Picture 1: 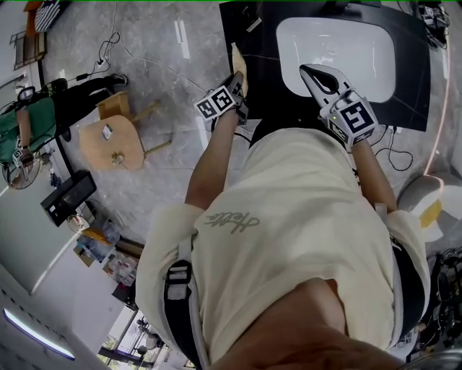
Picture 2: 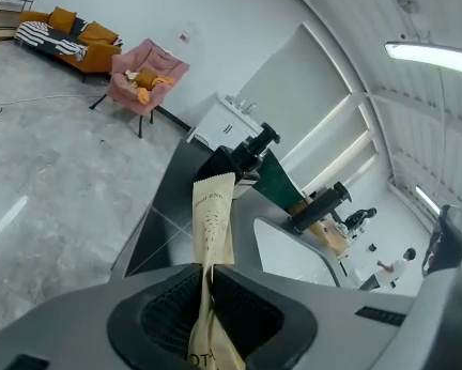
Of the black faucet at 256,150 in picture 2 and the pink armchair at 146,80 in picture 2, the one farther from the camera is the pink armchair.
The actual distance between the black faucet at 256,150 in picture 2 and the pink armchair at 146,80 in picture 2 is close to 1.7 m.
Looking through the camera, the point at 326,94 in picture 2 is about 2.5 m away.
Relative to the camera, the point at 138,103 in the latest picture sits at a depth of 1.2 m.
